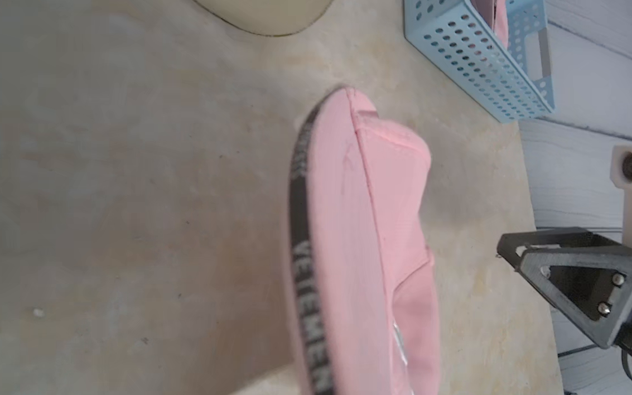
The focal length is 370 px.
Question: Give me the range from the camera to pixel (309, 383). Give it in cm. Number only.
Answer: 5.9

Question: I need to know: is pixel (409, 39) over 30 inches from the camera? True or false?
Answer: false

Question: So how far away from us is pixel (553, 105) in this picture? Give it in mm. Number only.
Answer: 513

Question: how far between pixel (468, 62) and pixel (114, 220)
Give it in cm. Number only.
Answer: 39.8

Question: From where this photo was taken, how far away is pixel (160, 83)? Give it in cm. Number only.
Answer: 22.9

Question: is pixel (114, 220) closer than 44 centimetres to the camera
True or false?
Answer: true

